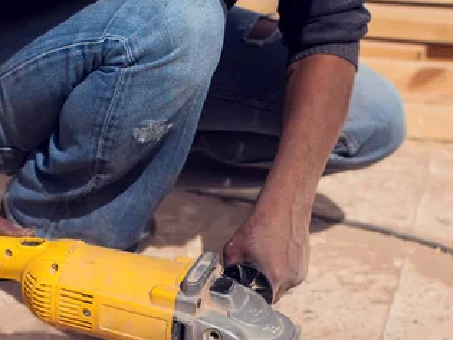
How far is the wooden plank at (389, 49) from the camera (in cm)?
323.4
